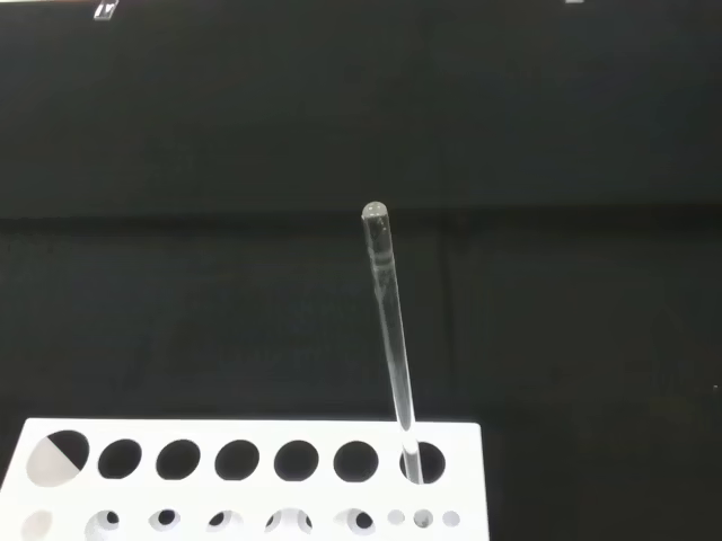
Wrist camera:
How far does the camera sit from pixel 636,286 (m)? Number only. 0.493
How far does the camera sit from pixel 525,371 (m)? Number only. 0.453
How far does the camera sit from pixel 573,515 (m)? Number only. 0.393
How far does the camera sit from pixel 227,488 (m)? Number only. 0.322
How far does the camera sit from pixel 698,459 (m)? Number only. 0.411
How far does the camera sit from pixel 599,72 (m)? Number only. 0.655
